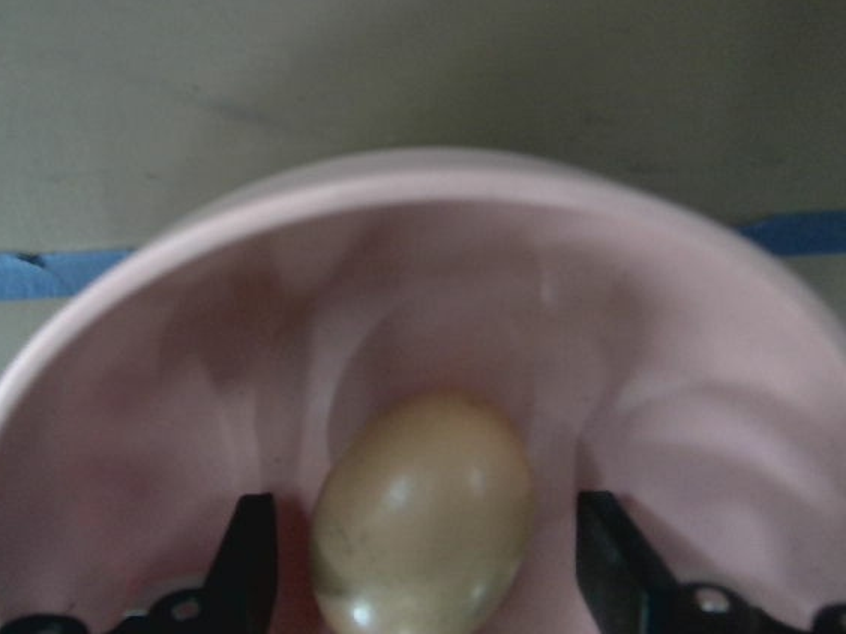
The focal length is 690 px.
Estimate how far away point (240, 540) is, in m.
0.125
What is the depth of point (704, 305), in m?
0.121
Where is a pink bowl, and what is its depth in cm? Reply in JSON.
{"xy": [668, 370], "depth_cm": 13.2}
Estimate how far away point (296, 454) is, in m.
0.152
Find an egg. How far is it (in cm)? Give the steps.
Pixel: (423, 507)
Endpoints: (314, 512), (531, 512)
Apparent size = 531 − 314 = 217 px
True size ≈ 4.3 cm
Distance = focal length × true size ÷ apparent size = 690 × 4.3 ÷ 217 = 13.7 cm
